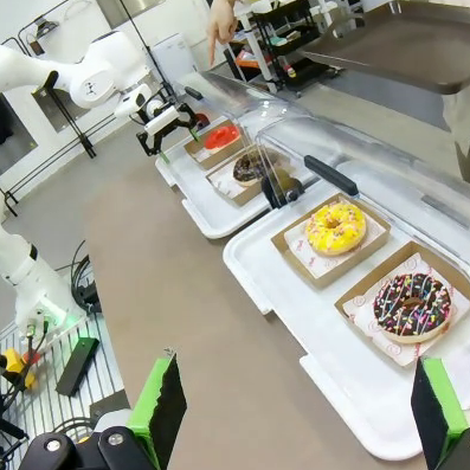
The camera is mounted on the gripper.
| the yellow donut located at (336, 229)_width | 91 mm |
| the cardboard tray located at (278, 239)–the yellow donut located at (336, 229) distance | 95 mm |
